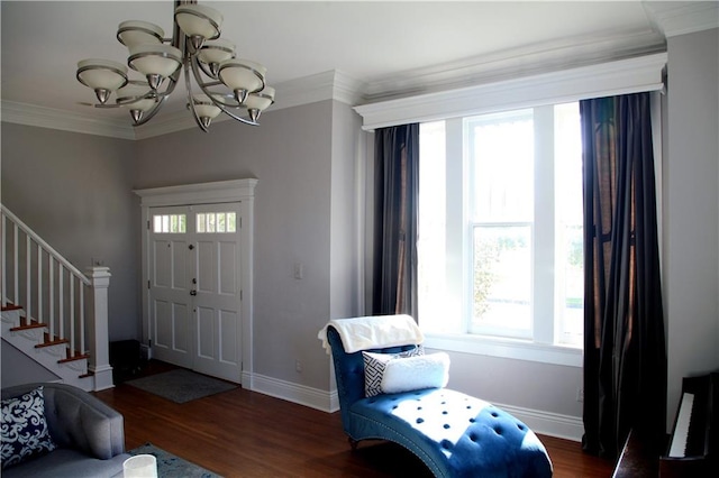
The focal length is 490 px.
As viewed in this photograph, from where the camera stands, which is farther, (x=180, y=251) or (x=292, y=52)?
(x=180, y=251)

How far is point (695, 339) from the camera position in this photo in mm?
2818

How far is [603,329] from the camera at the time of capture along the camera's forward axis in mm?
3285

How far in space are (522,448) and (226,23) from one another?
3063mm

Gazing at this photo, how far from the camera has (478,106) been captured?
12.5 ft

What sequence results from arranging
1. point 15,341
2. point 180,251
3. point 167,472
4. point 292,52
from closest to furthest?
point 167,472 → point 292,52 → point 15,341 → point 180,251

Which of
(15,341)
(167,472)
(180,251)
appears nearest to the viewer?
(167,472)

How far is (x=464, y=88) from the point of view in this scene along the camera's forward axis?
3.84 m

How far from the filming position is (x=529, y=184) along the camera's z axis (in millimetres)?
3795

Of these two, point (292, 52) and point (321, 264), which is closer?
point (292, 52)

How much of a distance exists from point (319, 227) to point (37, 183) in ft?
11.0

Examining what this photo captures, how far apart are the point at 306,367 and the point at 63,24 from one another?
316 centimetres

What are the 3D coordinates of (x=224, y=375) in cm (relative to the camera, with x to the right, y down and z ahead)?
(-140, 141, 505)

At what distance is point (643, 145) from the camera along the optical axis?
10.4 ft

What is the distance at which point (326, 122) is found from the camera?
4.27 m

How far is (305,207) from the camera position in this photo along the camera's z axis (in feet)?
14.4

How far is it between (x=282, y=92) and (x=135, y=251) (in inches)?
121

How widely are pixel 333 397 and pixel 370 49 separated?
112 inches

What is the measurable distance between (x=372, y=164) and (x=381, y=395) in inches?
83.9

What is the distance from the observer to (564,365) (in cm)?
357

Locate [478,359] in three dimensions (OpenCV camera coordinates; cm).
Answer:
(96, 98, 395)

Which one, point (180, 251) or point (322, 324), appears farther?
point (180, 251)

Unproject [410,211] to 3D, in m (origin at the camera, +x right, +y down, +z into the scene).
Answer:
(0.44, -0.24, 4.19)
